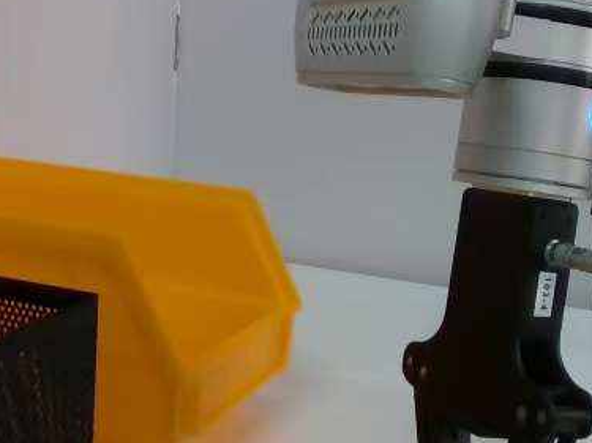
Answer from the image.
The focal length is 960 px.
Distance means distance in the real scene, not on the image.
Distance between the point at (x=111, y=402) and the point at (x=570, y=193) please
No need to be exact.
22 cm
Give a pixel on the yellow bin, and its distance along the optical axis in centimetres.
(x=127, y=278), 42 cm
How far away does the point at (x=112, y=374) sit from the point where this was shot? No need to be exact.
Maybe 43 cm.
